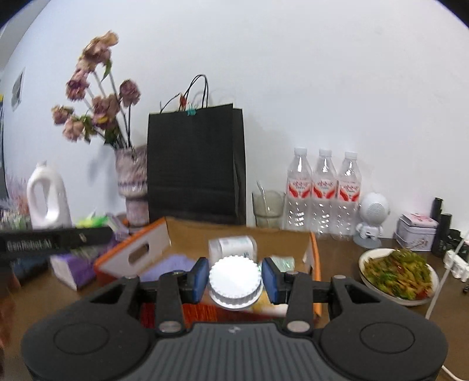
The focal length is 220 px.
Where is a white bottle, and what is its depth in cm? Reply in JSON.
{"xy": [232, 246], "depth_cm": 37.7}
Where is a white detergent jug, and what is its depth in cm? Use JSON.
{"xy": [48, 196], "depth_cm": 40.3}
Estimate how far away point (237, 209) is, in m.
0.521
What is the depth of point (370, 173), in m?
0.491
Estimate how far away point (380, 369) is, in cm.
3.2
